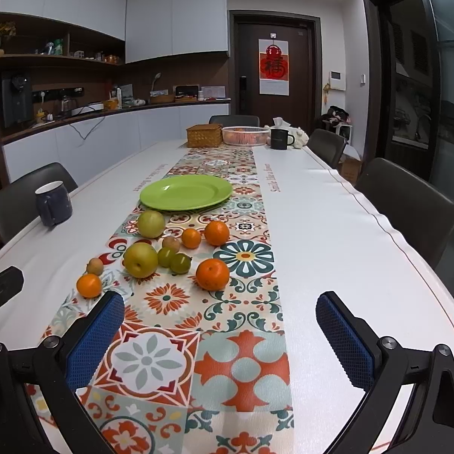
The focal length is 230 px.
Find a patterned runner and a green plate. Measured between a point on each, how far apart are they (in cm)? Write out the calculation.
Patterned runner: pixel (193, 374), depth: about 18.6 cm
Green plate: pixel (184, 192), depth: about 56.9 cm
Gap in the image plane: about 22.8 cm
Depth gap = 56.9 - 18.6 = 38.3 cm
Total distance = sqrt(gap in the image plane^2 + depth gap^2) = sqrt(22.8^2 + 38.3^2) = 44.6 cm
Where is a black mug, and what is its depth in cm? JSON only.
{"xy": [54, 207], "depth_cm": 43.1}
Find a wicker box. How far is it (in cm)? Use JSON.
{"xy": [205, 134], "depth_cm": 106.8}
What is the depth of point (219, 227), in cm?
35.8
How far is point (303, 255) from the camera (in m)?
0.35
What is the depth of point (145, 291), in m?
0.29
